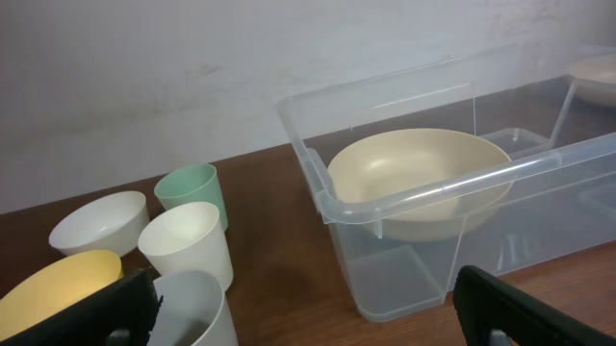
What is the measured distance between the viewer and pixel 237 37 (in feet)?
1.73

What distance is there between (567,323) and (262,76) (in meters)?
0.56

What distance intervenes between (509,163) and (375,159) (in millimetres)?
234

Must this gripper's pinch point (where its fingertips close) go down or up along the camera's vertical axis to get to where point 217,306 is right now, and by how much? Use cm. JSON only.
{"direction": "down", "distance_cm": 6.4}

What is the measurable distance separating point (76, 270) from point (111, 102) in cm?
30.6

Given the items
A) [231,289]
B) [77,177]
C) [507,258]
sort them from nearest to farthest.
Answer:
1. [507,258]
2. [231,289]
3. [77,177]

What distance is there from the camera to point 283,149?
60.3 cm

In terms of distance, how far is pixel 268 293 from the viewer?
1.031 feet

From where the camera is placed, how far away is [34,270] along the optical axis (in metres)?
0.41

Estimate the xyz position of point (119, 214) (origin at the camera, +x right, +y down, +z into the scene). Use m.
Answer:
(-0.276, 0.060, 0.451)

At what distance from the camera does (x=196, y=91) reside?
0.55m

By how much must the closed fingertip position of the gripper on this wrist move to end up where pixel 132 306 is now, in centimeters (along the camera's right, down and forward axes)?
(-4.6, 0.2, -1.3)

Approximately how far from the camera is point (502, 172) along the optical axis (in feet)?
0.63

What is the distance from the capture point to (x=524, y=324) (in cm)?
6.7

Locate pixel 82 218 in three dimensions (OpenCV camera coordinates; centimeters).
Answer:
(-31.4, 6.2, 42.8)

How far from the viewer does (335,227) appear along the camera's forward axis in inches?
7.77

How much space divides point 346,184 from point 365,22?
1.107ft

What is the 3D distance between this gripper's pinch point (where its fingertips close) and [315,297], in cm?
22.2

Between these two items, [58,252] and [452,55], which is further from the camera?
[452,55]

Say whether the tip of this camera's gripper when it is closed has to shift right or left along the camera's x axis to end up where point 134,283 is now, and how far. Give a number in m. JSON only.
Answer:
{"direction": "left", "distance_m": 0.047}

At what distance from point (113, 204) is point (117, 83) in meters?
0.21

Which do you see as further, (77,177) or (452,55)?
(452,55)

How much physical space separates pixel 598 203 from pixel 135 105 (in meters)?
0.62

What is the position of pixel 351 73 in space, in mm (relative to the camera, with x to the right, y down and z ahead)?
(80, -191, 596)

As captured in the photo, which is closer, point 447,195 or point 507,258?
point 447,195

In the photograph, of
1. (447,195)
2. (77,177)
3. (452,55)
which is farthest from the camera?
(452,55)

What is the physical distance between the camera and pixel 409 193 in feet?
0.62
